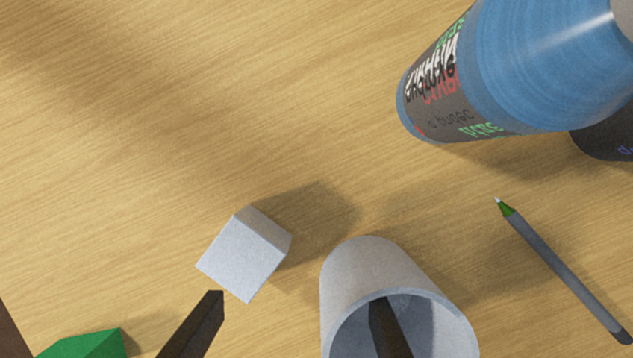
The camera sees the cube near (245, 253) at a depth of 0.152m.
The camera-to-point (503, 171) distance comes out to 0.186m.
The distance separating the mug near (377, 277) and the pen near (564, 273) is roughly 0.151m.
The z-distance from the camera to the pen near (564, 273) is 0.183m.
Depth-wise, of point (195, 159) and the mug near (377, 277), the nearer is the mug near (377, 277).
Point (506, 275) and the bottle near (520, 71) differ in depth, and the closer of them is the bottle near (520, 71).
